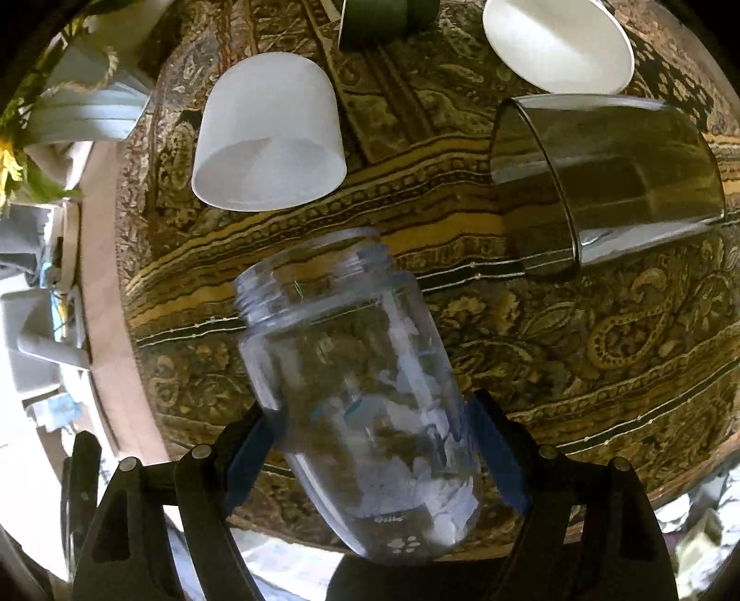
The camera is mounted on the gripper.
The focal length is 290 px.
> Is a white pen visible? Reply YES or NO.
NO
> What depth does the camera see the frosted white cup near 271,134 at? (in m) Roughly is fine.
0.08 m
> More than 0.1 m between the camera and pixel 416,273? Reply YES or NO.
YES
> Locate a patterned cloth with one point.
577,333
